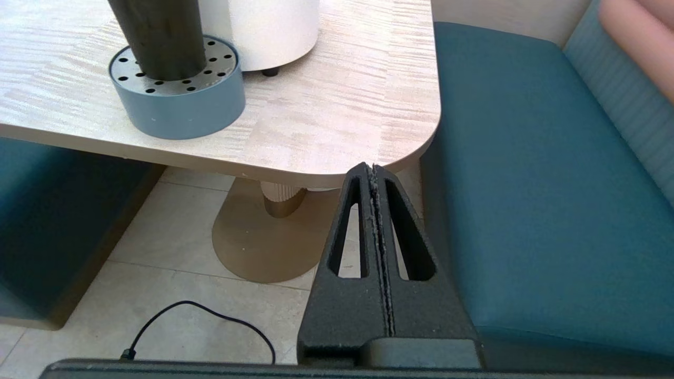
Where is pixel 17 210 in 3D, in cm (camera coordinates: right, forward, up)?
(-64.6, 67.6, -4.1)

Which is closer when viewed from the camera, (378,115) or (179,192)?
(378,115)

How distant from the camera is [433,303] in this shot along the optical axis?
0.074 meters

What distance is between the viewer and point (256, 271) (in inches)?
40.91

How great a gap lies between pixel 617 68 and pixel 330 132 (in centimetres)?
111.4

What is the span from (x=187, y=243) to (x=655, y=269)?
117.6 cm

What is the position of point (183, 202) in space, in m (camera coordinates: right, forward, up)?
(-0.541, 1.185, -0.043)

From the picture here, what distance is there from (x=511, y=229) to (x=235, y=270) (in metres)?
0.772

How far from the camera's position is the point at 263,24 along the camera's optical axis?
366 millimetres

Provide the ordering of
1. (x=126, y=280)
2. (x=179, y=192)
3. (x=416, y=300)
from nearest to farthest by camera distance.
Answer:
1. (x=416, y=300)
2. (x=126, y=280)
3. (x=179, y=192)

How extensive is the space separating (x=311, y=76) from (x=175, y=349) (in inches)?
32.58

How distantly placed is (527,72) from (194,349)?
1290mm

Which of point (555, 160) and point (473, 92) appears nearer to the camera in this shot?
point (555, 160)

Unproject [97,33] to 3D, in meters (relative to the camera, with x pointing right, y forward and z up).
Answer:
(-0.329, 0.459, 0.214)

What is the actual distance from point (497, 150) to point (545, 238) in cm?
25.2

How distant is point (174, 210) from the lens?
115.9 centimetres

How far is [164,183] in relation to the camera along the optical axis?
4.037 ft

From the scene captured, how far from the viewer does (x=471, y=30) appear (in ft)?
4.135

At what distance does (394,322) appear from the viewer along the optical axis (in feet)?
0.229

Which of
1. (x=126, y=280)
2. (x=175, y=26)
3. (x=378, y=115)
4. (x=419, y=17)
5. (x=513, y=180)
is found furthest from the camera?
(x=126, y=280)

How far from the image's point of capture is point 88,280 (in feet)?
3.111

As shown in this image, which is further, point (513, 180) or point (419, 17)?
point (513, 180)

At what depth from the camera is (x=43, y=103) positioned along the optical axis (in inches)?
14.03
